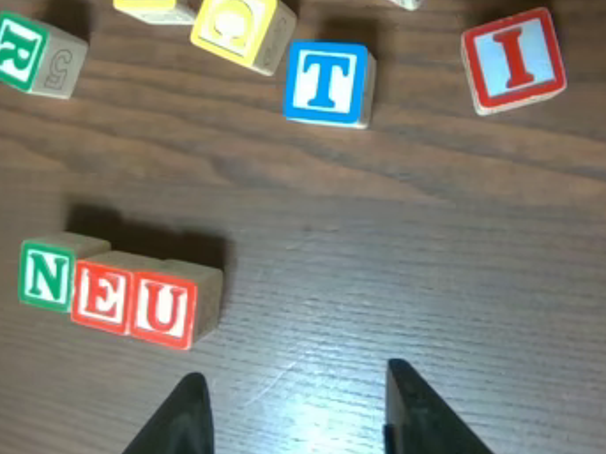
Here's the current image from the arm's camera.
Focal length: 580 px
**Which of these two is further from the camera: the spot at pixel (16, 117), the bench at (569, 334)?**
the spot at pixel (16, 117)

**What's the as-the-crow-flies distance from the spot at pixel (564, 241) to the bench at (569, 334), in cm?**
3.8cm

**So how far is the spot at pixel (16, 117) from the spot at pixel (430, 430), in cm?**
28.6cm

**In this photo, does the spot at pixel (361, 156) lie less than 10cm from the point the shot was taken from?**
no

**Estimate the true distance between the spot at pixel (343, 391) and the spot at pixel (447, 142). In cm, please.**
11.9cm

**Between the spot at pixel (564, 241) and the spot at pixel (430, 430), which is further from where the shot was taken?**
the spot at pixel (564, 241)

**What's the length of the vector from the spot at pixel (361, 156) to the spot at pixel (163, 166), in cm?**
9.5cm

